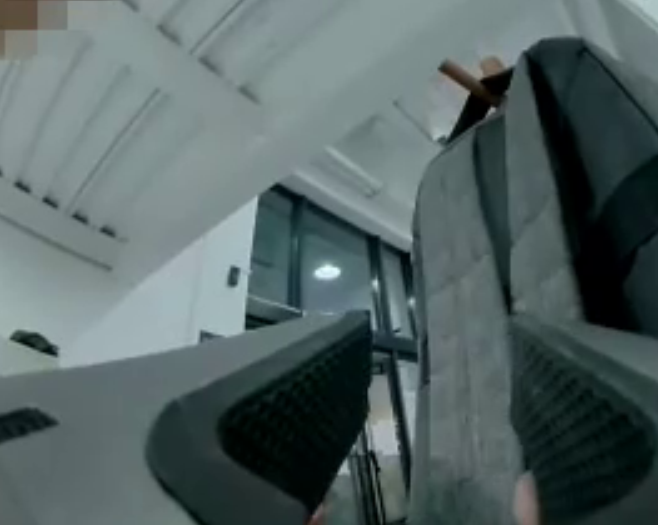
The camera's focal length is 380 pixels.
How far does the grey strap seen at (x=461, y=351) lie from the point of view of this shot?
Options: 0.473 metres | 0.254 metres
0.254 metres
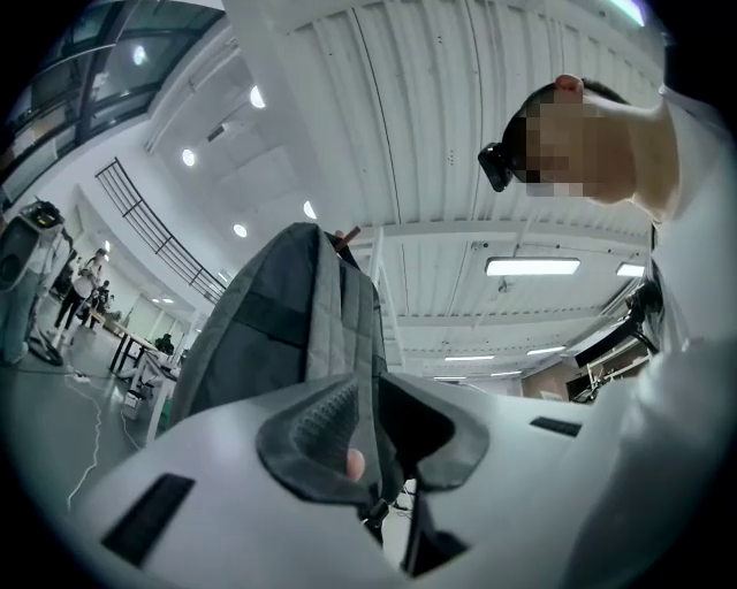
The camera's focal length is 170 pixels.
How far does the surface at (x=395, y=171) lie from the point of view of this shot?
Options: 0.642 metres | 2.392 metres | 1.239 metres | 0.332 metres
1.239 metres
